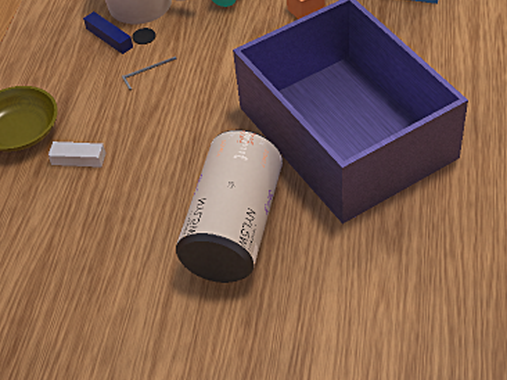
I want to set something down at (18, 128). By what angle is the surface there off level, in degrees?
0

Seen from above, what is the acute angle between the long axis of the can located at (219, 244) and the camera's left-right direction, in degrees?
77

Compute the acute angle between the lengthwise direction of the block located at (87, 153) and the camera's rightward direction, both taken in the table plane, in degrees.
7

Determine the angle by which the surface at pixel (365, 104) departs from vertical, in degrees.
90

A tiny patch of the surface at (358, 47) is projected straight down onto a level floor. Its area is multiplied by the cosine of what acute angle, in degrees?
90

